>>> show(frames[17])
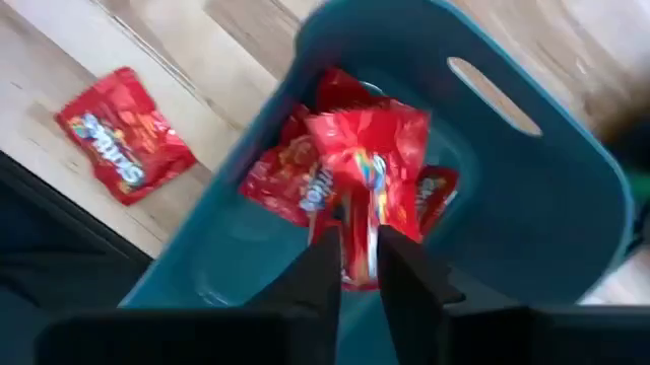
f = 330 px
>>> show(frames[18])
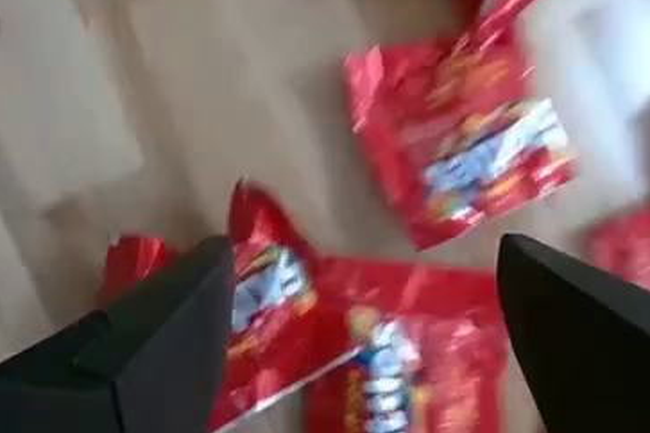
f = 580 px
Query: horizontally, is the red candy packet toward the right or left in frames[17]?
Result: Left.
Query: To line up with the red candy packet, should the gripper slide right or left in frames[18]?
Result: Right.
